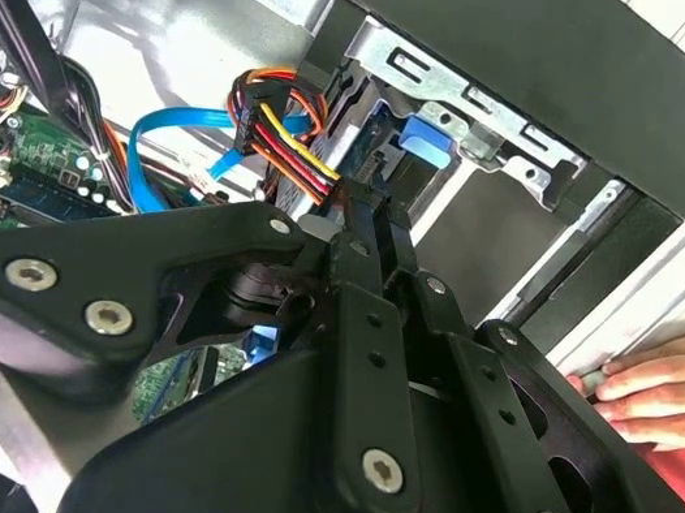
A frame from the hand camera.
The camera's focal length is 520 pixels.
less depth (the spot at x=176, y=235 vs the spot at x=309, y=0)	spot at x=176, y=235
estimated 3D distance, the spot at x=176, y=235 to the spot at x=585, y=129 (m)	0.120
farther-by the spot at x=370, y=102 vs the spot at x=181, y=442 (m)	0.112
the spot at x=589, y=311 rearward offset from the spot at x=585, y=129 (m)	0.035
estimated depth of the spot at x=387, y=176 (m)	0.177
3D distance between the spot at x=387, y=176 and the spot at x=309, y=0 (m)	0.064
